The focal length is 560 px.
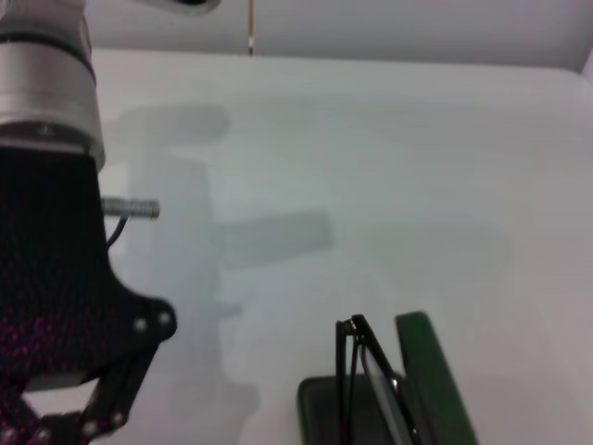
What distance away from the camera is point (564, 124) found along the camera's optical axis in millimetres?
613

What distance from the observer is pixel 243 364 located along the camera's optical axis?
367 mm

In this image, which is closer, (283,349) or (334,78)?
(283,349)

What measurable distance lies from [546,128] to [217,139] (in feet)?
1.143

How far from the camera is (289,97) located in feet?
1.961

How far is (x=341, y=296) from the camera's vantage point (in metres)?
0.415

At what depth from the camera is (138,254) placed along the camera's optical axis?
42.4cm

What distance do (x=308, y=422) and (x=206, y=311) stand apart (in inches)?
4.32

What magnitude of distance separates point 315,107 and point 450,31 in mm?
196

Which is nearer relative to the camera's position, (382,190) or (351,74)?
(382,190)

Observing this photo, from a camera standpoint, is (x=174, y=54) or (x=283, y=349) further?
(x=174, y=54)

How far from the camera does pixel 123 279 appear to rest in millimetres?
406

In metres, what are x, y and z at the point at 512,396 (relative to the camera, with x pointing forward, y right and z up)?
(0.371, 0.138, -0.113)

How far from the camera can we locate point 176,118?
0.551 m

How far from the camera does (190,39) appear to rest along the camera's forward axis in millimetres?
636

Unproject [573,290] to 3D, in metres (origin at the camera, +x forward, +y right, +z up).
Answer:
(0.442, 0.211, -0.052)

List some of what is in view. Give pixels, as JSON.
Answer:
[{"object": "black glasses", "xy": [374, 340]}, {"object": "open green glasses case", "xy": [435, 380]}]

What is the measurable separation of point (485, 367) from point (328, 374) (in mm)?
108
